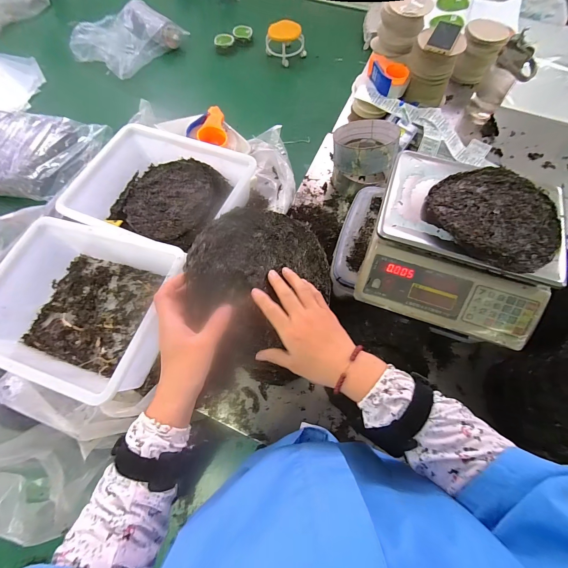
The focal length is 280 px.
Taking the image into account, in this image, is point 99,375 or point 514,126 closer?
point 99,375

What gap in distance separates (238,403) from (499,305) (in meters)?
0.60

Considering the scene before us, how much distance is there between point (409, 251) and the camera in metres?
0.55

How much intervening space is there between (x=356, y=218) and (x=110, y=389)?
2.023ft

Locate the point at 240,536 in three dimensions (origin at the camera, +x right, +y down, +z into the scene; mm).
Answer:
(-33, 193, 217)

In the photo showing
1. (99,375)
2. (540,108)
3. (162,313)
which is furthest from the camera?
(540,108)

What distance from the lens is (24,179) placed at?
1793mm

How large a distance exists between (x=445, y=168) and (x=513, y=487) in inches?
21.88

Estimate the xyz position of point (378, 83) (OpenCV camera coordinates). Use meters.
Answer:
(0.339, -0.718, 1.014)

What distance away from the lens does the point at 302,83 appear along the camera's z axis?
91.31 inches

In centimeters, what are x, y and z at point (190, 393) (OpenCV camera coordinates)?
(-10.0, 11.8, 30.5)

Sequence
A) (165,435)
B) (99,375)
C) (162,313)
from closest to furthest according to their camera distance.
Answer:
1. (165,435)
2. (162,313)
3. (99,375)

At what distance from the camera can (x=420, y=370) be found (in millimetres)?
703

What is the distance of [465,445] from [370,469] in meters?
0.11

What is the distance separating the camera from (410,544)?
0.20 metres

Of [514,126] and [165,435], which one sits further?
[514,126]

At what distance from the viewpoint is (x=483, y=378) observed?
699 millimetres

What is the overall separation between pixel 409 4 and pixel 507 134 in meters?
0.57

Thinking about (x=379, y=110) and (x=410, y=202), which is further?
(x=379, y=110)

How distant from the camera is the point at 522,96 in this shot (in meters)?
1.33

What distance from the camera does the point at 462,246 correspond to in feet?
1.64

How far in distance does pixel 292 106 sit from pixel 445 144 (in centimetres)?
151.9

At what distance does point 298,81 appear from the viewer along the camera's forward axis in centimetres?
232.6
